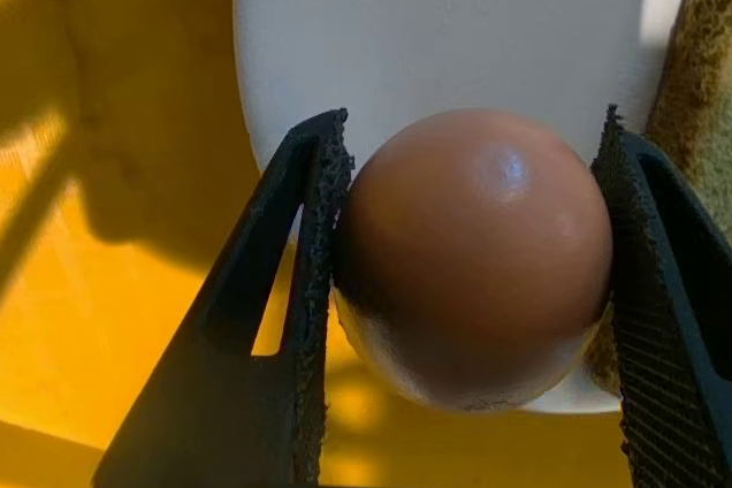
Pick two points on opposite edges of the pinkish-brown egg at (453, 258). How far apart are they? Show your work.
Actual span ≈ 3.7 cm
Edge pixels: (337, 249), (609, 270)
Apparent span = √((609 − 337)² + (270 − 249)²) = 273 px
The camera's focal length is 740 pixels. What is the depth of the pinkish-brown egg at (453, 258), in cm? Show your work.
Depth = focal length × actual span ÷ apparent span = 740 × 3.7 ÷ 273 = 10.0 cm
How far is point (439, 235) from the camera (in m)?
0.10
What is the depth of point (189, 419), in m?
0.07
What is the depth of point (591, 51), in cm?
15.2
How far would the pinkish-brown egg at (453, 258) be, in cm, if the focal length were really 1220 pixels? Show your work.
Depth = focal length × actual span ÷ apparent span = 1220 × 3.7 ÷ 273 = 16.5 cm
